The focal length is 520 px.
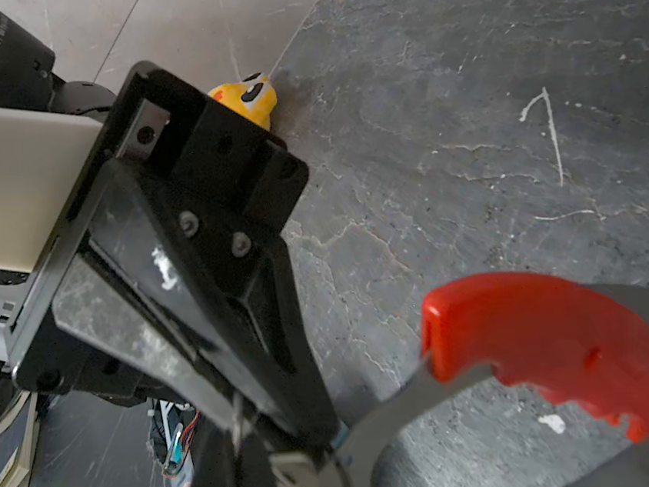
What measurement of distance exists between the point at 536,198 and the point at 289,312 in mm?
247

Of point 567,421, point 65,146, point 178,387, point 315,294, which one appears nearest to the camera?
point 178,387

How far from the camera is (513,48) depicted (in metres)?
0.396

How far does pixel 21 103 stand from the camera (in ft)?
0.596

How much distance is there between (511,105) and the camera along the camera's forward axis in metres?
0.384

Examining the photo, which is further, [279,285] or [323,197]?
[323,197]

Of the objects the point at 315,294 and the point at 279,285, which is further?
the point at 315,294

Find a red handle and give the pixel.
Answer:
(562, 338)

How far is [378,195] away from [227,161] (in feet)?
0.960

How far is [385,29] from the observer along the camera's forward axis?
0.508 m

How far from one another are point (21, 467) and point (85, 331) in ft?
2.650

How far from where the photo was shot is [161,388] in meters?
0.215

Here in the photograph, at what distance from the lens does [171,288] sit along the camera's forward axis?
0.413 ft

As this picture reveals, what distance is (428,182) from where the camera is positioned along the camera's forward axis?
1.372ft

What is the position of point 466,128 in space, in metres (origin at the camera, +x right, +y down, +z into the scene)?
(0.103, -0.083, 0.406)

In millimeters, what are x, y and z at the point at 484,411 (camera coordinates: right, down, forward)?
(90, 89, 342)

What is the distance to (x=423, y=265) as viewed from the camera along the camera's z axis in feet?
1.313

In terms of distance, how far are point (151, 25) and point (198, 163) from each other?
0.558m
